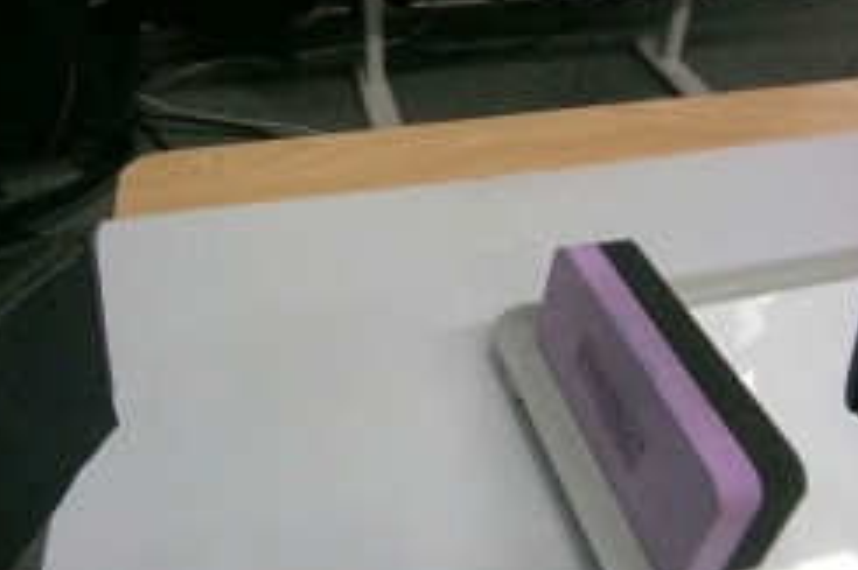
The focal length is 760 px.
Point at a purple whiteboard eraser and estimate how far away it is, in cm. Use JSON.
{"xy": [698, 459], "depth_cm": 19.8}
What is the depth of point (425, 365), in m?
0.303
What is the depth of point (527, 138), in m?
0.481
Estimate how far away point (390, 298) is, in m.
0.334
